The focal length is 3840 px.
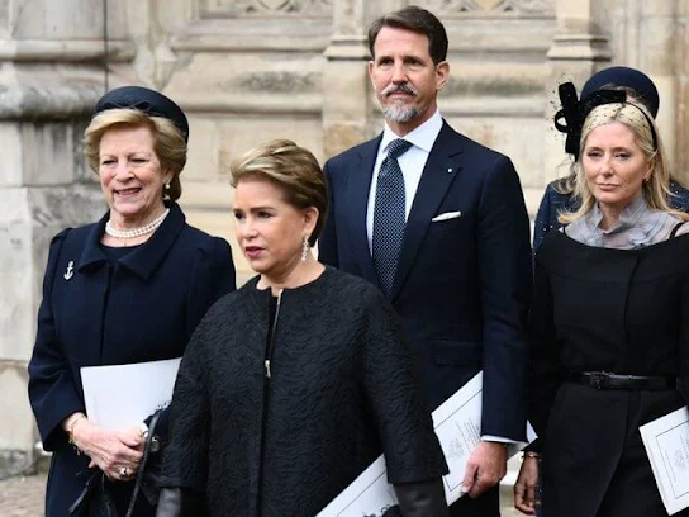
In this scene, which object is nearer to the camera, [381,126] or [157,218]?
[157,218]

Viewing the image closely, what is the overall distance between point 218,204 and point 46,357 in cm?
889

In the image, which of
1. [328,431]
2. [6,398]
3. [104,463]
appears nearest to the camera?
[328,431]

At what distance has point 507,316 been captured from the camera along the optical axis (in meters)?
9.78

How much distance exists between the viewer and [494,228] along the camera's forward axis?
986 cm

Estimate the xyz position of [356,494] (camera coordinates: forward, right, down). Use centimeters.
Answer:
(800, 3, 49)

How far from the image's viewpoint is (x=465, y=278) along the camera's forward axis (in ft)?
32.5

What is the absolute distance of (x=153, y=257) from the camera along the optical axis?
9601mm

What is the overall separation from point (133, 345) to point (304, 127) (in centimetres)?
879

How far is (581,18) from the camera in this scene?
53.7 ft

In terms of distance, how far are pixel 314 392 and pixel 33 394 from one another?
1990mm

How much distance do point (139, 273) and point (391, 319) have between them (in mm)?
1567

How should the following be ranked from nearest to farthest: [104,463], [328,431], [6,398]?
[328,431]
[104,463]
[6,398]

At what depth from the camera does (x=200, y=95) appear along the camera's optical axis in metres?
18.7

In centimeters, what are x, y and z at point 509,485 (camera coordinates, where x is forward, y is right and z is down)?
(1555, 67, 92)

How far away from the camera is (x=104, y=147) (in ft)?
31.3

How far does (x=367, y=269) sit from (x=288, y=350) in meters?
1.85

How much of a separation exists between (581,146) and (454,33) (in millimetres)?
7467

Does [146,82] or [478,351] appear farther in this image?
[146,82]

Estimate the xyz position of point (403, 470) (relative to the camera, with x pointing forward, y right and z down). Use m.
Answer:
(7.94, 0.12, 0.44)

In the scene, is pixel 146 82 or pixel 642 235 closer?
pixel 642 235

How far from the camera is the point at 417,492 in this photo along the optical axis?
26.1 feet

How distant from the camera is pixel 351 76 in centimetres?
1765
